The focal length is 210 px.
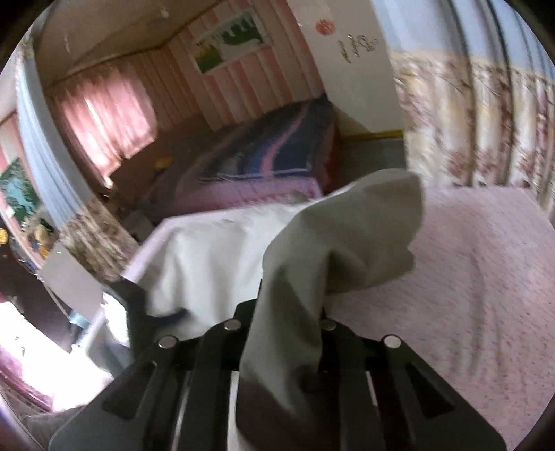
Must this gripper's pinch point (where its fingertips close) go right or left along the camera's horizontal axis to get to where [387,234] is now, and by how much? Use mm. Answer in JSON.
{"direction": "right", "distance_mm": 56}

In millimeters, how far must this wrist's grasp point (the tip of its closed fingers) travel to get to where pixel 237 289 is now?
164

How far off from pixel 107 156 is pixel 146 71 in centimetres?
162.3

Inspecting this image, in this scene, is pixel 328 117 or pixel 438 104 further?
pixel 328 117

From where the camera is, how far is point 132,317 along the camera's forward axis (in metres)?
0.14

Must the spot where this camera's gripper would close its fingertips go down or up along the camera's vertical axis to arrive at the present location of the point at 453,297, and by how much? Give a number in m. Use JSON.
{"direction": "down", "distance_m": 0.043}

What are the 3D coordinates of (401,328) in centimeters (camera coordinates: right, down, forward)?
(13.3, 10.8, 18.4)

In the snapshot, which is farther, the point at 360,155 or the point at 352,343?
the point at 360,155

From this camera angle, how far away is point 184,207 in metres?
1.81

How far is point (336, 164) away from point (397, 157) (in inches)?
24.81

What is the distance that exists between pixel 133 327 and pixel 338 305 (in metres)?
0.22

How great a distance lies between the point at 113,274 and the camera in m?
1.27

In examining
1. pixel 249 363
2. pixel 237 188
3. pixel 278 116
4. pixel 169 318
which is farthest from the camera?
pixel 278 116

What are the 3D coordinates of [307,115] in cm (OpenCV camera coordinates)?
(27.9, -107.3, 182.8)

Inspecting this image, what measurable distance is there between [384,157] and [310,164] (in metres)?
1.12

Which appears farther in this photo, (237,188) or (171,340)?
(237,188)

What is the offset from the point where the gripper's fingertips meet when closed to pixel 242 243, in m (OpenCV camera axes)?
(-0.057, -0.013, 0.204)

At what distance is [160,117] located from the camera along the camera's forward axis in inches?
102.37

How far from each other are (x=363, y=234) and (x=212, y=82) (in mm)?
3691

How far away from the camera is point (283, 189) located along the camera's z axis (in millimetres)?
1336

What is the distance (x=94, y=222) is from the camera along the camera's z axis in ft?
3.32

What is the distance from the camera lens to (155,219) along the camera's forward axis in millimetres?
2161

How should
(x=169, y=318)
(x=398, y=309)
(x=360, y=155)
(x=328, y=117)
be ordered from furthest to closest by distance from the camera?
(x=360, y=155)
(x=328, y=117)
(x=169, y=318)
(x=398, y=309)

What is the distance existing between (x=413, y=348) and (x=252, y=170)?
1316 millimetres

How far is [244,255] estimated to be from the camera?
1.031 ft

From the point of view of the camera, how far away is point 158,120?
257.6 cm

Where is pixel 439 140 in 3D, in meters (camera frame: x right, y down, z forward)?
(0.283, -0.153, 0.272)
